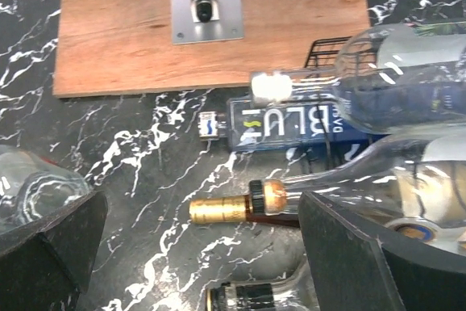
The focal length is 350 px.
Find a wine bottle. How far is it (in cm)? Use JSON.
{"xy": [448, 72], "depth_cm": 25.8}
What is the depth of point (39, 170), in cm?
35.1
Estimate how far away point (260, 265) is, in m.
0.42
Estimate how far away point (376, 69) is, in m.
0.27
